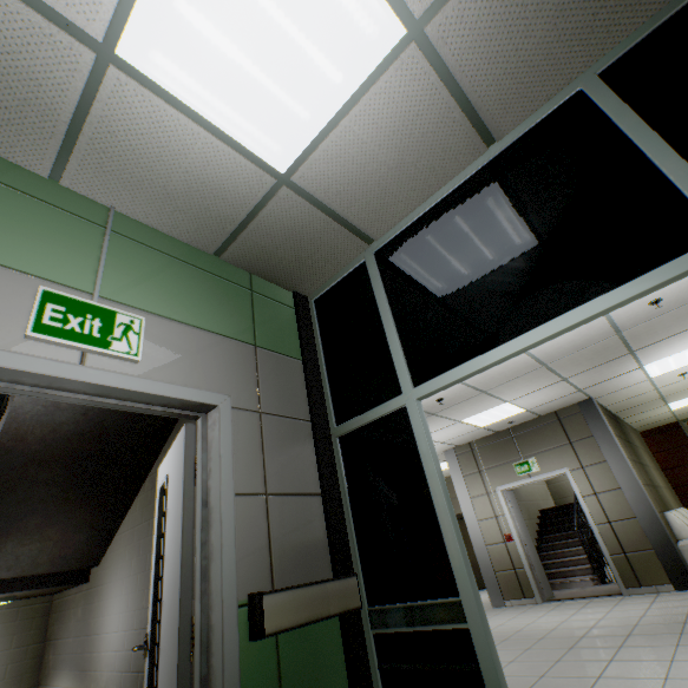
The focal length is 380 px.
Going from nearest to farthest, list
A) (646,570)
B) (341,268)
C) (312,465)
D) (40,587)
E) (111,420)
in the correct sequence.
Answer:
(312,465) < (341,268) < (111,420) < (40,587) < (646,570)

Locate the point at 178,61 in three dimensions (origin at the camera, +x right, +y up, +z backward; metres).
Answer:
(-0.76, 1.30, -1.74)

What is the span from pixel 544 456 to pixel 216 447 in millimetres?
7853

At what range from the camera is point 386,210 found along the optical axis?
2.70 meters

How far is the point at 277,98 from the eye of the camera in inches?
76.9

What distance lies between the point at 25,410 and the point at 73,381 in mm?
2455

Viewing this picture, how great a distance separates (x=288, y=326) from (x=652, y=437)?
13413 mm

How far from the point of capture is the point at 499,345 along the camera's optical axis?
2.08m

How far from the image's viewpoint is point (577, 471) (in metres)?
7.48

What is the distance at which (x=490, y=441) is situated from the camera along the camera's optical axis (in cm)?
876

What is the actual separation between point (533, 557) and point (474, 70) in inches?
351

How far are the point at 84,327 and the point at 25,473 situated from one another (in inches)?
119

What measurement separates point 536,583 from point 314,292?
25.4 feet

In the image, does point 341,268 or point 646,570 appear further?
point 646,570

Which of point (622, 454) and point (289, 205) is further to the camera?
point (622, 454)

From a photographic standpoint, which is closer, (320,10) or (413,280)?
(320,10)

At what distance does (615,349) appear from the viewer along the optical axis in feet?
18.8

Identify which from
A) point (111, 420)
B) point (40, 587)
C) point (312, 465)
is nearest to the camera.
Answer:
point (312, 465)

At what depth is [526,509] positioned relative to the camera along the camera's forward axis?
36.0 feet

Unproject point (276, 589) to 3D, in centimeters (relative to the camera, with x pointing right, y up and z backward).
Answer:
(-34, -122, -184)

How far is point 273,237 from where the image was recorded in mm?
2717

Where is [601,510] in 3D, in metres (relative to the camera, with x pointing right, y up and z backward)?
(4.75, -3.08, -7.07)

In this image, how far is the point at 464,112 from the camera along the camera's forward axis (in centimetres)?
222
